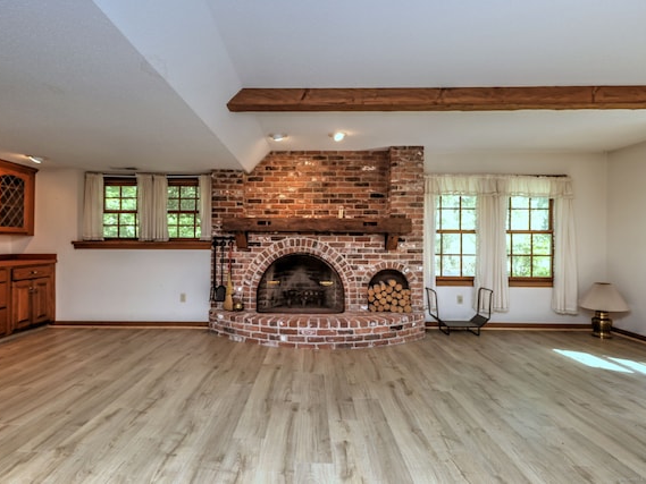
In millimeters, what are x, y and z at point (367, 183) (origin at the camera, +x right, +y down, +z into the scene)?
(589, -799, 4772)

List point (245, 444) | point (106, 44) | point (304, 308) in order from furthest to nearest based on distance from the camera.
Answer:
point (304, 308)
point (245, 444)
point (106, 44)

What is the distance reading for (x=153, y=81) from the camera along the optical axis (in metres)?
2.07

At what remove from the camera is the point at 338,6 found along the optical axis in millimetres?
1908

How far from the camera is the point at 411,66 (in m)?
2.55

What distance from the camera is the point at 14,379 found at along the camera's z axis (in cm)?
289

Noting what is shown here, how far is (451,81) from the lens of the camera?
9.17 feet

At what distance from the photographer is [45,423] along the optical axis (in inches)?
86.6

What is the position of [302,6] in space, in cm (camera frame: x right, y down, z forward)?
(-11, -128, 190)

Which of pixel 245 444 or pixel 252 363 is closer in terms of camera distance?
pixel 245 444

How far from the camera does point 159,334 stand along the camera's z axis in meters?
4.40

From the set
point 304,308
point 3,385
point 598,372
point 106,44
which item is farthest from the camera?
point 304,308

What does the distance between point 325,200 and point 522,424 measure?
3.25m

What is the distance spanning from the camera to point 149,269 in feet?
15.8

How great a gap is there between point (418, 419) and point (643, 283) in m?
3.95

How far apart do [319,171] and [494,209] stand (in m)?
2.47

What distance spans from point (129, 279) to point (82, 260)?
70 centimetres

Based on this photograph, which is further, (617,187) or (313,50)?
(617,187)

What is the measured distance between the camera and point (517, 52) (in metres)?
2.41

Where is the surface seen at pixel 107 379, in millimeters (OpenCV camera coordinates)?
(-1848, 1173, 2935)

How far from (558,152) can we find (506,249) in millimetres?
1503

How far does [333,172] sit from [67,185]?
12.0 ft

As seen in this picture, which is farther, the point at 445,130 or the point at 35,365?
the point at 445,130
